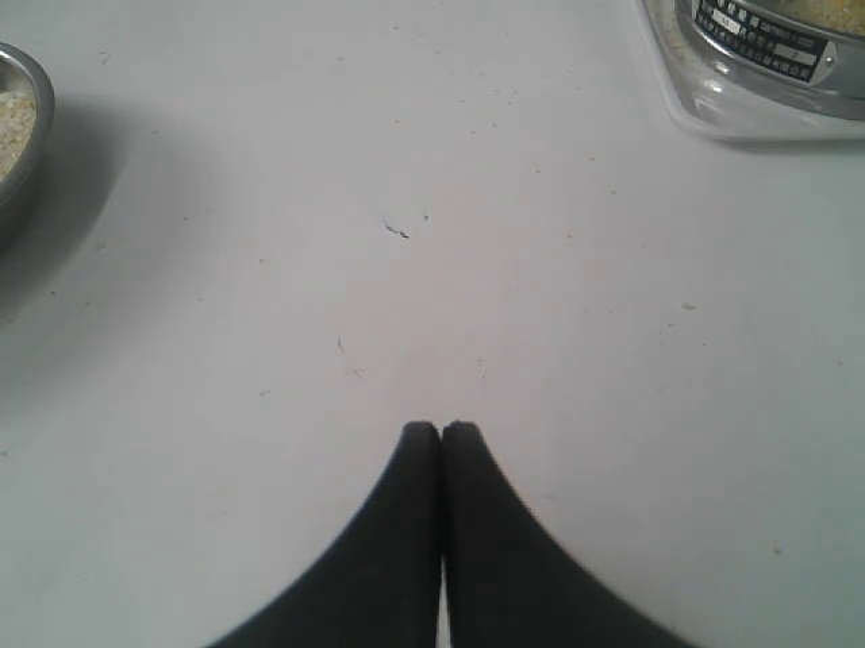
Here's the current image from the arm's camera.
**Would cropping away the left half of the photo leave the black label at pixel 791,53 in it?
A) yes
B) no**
A

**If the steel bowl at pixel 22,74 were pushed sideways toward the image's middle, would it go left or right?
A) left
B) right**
B

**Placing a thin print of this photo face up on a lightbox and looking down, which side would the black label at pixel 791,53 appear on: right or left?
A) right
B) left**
A

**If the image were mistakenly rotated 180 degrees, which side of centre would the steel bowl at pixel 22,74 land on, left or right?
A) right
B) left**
A

